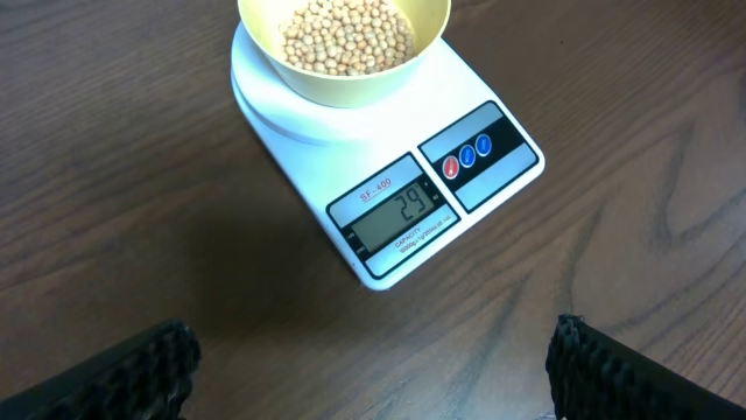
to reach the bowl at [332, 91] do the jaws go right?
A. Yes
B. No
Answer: B
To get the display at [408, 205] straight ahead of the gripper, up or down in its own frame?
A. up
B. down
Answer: B
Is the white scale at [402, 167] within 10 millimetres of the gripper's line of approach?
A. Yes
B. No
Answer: B
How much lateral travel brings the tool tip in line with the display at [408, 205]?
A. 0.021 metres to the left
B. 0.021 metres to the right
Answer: B
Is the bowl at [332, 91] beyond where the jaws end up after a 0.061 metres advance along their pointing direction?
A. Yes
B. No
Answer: A
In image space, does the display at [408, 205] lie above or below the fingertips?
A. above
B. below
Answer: A
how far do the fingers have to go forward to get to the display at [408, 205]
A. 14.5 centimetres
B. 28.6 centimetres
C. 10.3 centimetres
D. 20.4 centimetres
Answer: A
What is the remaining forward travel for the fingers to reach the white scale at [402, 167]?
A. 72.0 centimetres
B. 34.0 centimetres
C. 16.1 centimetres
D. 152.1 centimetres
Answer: C
